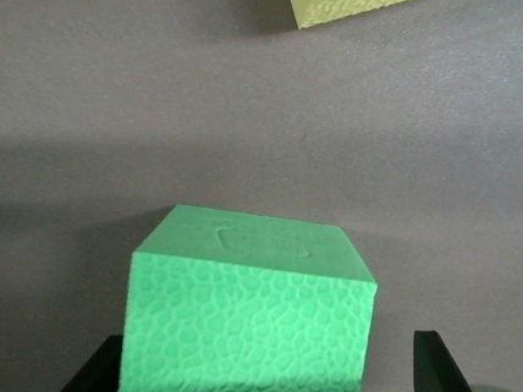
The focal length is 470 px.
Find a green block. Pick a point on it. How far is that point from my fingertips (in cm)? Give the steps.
Where the fingertips would meet: at (274, 341), depth ~ 16.4 cm
Green block: at (249, 308), depth ~ 11.2 cm
Ahead = object depth - fingertip depth = 11.2 - 16.4 = -5.2 cm
Right of the fingertips ~ -0.2 cm
Down from the fingertips ~ -2.7 cm
Distance = sqrt(ahead**2 + right**2 + down**2) = sqrt((-5.2)**2 + (-0.2)**2 + (-2.7)**2) = 5.9 cm
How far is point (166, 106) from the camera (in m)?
0.17
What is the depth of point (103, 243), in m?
0.17
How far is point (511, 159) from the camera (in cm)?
18.0
